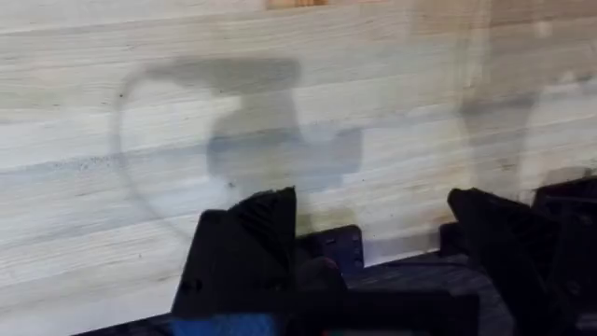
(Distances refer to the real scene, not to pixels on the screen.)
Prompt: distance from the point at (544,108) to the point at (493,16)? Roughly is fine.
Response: The vector from the point at (544,108) to the point at (493,16) has a length of 0.16 meters.

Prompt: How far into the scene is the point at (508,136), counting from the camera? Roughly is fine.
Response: Along the camera's viewing axis, the point at (508,136) is 0.50 meters out.

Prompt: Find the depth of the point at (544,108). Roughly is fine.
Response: Looking through the camera, the point at (544,108) is about 0.50 meters away.

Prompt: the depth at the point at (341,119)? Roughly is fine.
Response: From the look of it, the point at (341,119) is 0.44 meters from the camera.

